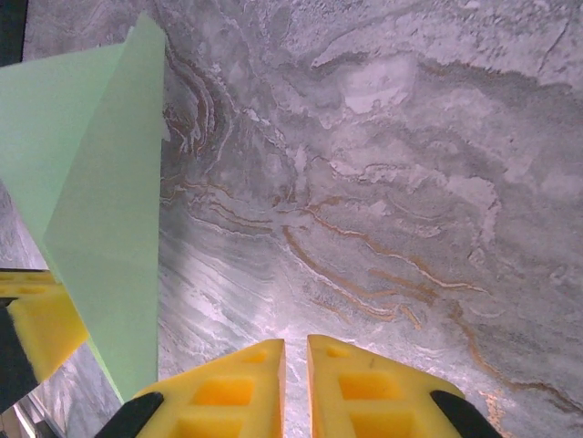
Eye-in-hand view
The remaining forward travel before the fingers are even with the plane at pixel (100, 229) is 6.4 cm.
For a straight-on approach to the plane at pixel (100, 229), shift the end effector 8.2 cm to the left and 0.4 cm up.
